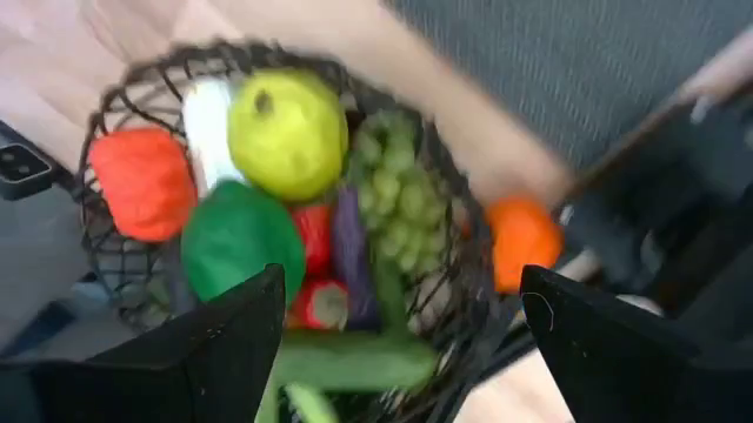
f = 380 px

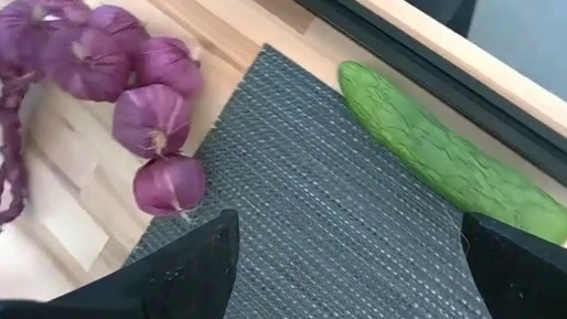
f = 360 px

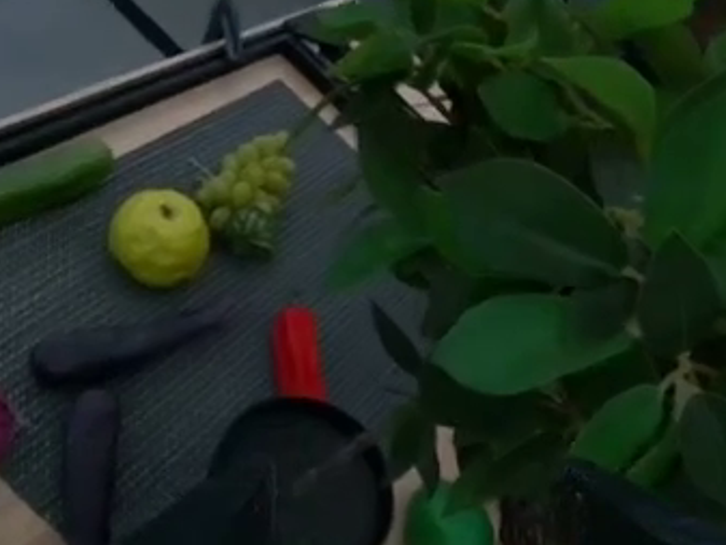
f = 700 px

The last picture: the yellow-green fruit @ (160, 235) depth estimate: 0.519m
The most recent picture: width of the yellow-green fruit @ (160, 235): 0.076m
